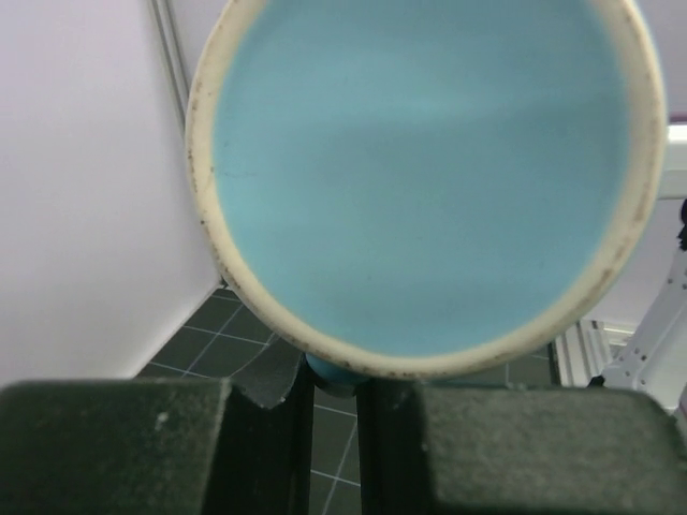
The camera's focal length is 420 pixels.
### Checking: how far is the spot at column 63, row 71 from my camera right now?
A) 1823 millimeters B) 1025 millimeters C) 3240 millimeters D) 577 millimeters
D)

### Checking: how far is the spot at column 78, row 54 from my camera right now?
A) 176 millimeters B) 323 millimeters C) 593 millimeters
C)

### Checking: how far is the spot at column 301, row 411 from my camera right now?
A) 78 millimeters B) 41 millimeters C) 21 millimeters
A)

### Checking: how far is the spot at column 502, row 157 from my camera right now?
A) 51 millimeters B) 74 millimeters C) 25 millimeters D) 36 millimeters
B)

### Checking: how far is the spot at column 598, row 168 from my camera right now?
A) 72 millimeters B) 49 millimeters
A)

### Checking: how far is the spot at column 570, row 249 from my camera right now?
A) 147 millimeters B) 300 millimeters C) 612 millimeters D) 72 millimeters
D)

